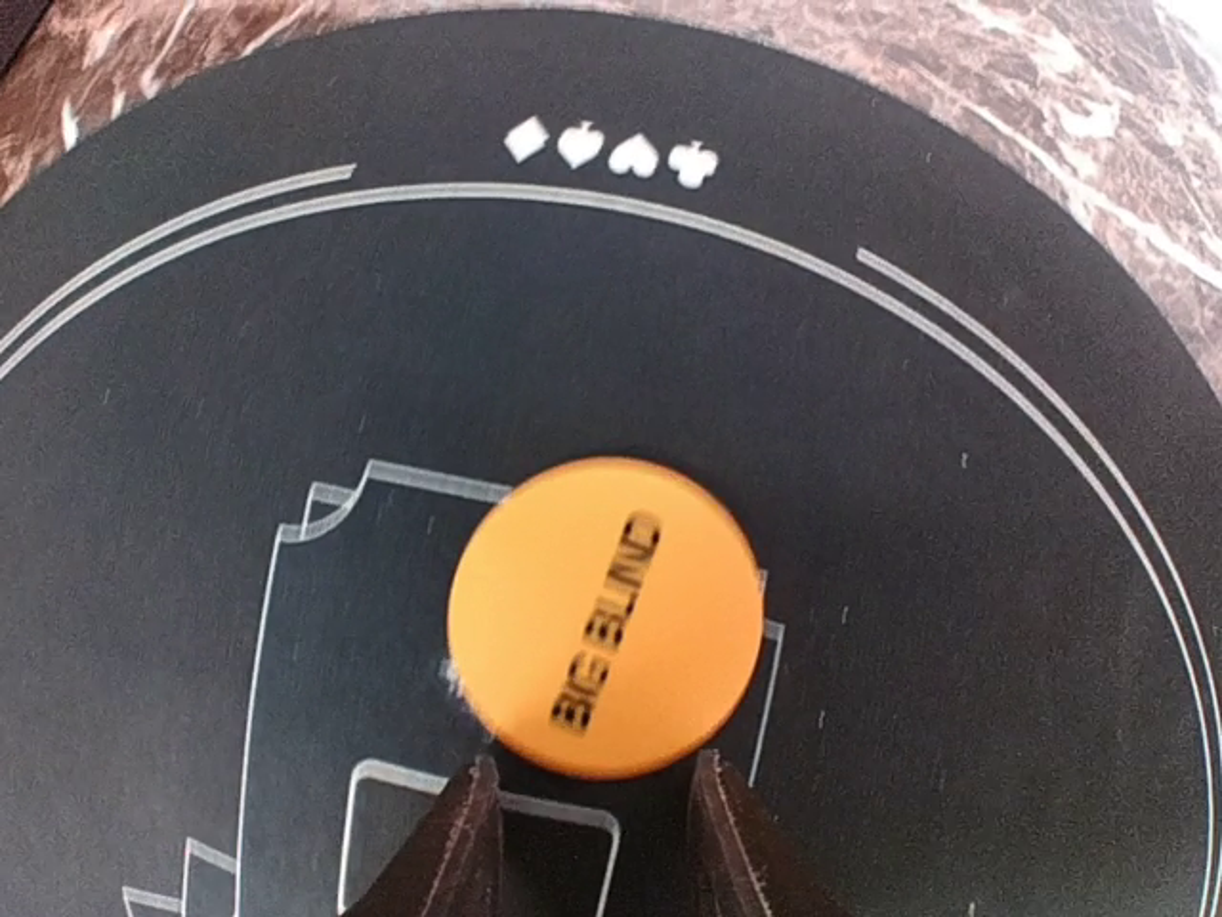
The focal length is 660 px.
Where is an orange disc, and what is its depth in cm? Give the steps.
Location: (608, 602)
Edge pixels: (606, 459), (606, 778)
Size in pixels = 778 − 459 = 319 px
Physical size ≈ 5.0 cm
Distance = focal length × physical size ÷ size in pixels = 660 × 5.0 ÷ 319 = 10.3 cm
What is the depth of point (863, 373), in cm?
10.9
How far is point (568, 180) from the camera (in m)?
0.115
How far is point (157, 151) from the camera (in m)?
0.118
